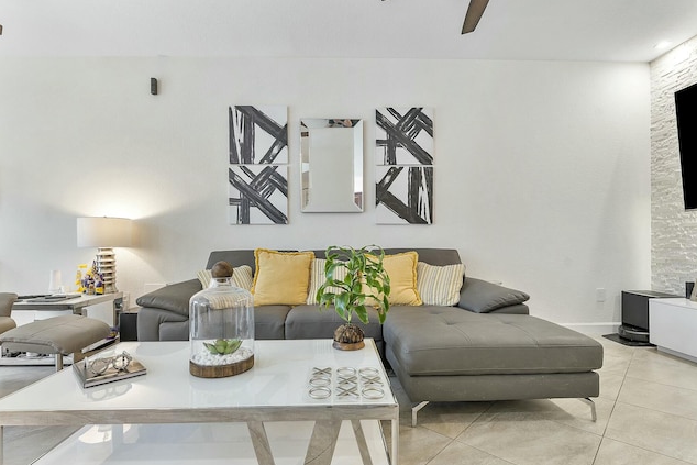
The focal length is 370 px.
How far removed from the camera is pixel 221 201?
341 cm

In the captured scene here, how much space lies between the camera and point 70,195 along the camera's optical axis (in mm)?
3371

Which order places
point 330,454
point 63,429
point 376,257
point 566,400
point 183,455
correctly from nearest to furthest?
point 330,454 → point 183,455 → point 63,429 → point 566,400 → point 376,257

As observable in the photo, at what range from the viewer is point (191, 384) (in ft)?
4.29

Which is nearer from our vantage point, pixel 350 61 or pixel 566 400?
pixel 566 400

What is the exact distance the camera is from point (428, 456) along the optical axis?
157 centimetres

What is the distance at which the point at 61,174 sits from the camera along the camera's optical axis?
3.37 meters

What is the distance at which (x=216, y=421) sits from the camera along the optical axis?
1.10 m

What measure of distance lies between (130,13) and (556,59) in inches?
145

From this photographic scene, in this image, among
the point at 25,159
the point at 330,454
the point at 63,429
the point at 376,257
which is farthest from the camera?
the point at 25,159

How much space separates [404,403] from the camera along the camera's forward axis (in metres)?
2.07

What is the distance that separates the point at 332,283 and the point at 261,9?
219 centimetres

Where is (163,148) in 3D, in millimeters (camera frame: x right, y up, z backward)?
(-1703, 768, -3397)

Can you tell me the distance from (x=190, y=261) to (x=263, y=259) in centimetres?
97

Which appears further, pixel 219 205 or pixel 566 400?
pixel 219 205

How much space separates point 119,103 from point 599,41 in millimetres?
4289

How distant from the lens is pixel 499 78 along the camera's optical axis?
350 cm

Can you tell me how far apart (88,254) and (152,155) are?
3.55ft

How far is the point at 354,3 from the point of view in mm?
2639

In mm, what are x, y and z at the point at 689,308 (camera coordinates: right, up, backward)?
(2530, -562, -2738)

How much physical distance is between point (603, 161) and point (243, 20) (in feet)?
11.3

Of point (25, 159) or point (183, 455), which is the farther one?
point (25, 159)

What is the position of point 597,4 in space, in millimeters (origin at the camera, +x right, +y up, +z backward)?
(1798, 1643, -2668)
